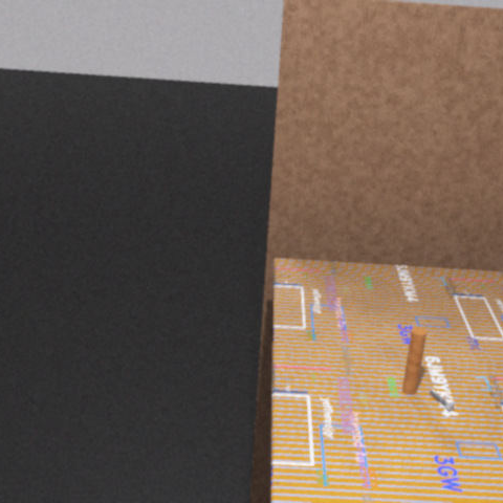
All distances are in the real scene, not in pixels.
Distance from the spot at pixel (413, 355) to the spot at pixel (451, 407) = 0.07 metres
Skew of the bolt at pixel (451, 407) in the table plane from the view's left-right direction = 63 deg
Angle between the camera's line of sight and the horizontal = 25 deg
